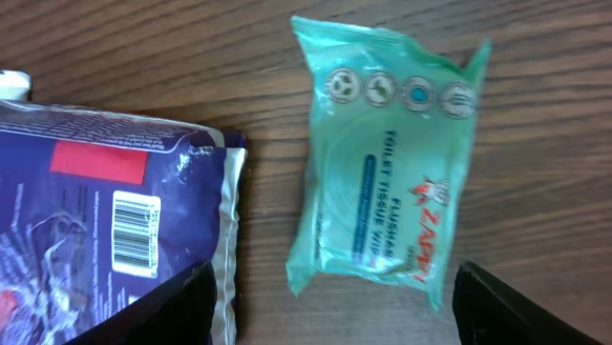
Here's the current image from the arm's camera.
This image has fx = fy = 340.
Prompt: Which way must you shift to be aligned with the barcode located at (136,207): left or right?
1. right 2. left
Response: 2.

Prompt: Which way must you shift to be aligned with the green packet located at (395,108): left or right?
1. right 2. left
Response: 1.

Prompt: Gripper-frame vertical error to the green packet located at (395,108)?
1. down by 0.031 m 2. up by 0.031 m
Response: 2.

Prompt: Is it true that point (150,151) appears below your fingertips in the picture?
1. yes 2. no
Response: 2.

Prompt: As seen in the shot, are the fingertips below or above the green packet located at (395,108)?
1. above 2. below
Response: 2.

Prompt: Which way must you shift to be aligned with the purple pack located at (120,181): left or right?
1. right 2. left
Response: 2.

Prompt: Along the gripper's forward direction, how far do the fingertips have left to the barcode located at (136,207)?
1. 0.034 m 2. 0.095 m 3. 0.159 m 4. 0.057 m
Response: 1.

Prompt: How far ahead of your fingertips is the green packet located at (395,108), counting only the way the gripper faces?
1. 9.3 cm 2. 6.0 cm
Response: 2.

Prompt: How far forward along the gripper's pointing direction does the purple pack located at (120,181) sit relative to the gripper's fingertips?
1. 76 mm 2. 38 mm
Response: 2.

